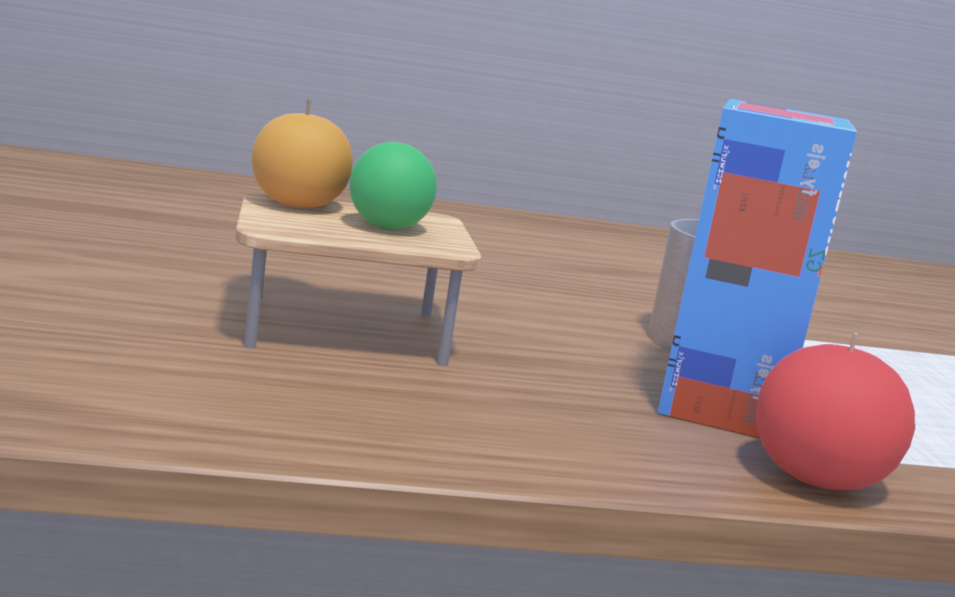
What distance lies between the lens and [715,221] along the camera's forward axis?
0.64m

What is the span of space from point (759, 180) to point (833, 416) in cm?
14.4

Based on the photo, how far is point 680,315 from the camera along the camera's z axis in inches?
25.71

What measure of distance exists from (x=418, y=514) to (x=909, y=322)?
0.64m

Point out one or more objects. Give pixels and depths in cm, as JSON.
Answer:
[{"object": "box", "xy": [754, 259], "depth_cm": 63.4}]

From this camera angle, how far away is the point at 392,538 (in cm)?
53.2

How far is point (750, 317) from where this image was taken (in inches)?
25.29

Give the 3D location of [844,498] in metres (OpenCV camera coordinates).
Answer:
(0.201, 0.109, 0.593)

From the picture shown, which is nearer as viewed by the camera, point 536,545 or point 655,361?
point 536,545

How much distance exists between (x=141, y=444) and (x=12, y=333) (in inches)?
6.48

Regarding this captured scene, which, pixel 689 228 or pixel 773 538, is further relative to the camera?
pixel 689 228

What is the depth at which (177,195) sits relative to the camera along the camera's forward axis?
1034mm

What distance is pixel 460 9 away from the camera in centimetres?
115.1

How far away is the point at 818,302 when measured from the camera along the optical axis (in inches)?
40.07

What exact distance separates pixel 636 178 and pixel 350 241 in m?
0.63

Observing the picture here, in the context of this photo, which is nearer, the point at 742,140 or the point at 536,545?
the point at 536,545

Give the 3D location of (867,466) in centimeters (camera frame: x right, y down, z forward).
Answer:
(20.3, 8.7, 56.6)

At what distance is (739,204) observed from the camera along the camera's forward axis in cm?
62.9
